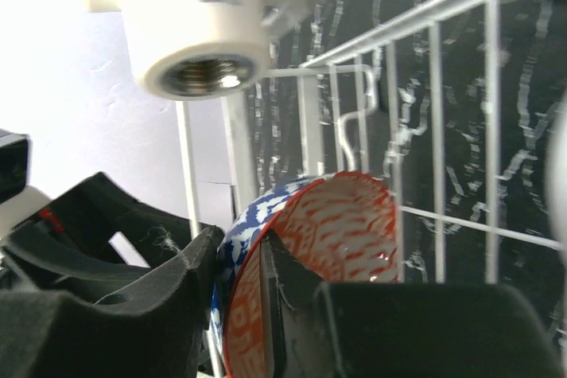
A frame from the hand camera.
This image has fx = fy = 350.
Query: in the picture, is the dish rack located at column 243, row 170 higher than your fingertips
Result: yes
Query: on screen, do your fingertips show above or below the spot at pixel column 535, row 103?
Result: below
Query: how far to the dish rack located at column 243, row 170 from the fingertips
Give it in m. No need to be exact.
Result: 0.09 m
